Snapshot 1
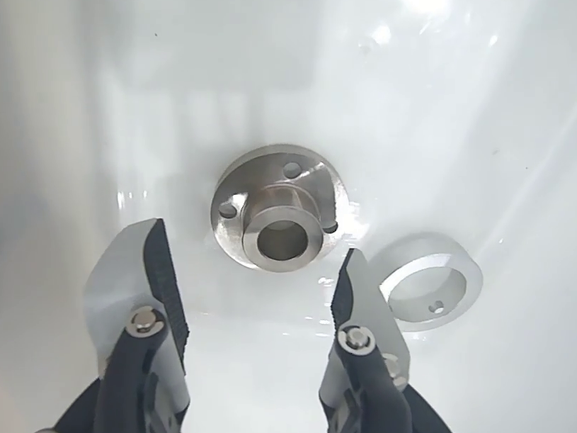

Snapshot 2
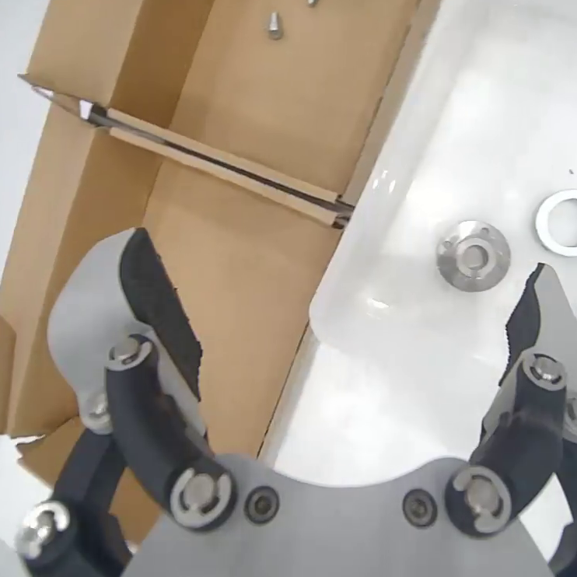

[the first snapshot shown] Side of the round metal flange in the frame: right.
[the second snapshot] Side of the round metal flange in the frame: right.
